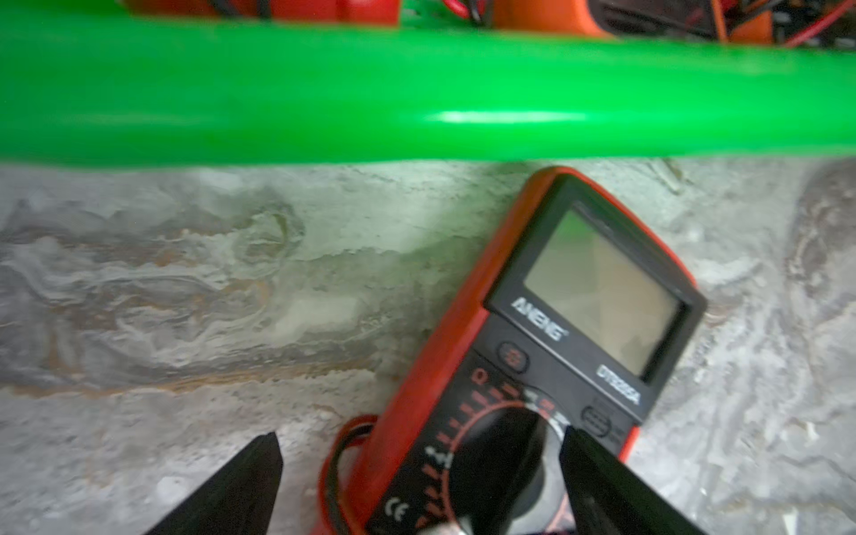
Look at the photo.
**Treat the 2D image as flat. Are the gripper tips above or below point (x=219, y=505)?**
Above

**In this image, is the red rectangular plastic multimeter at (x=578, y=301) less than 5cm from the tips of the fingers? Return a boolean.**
False

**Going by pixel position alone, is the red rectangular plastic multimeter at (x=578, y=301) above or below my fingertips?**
Above

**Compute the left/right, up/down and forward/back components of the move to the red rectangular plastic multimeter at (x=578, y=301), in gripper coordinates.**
5.8cm to the right, 3.0cm up and 3.2cm forward

